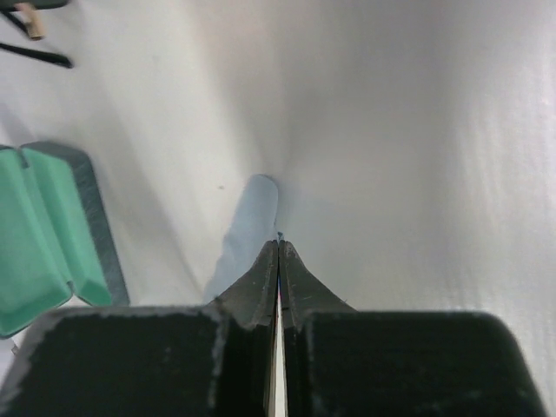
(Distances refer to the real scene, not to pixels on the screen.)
Straight-line distance, the spot at (520, 26) to the spot at (493, 55): 0.9 cm.
Straight-line distance, the spot at (252, 120) to the spot at (203, 54): 3.9 cm.
Straight-line distance, the spot at (290, 180) to the spot at (145, 114): 9.9 cm.
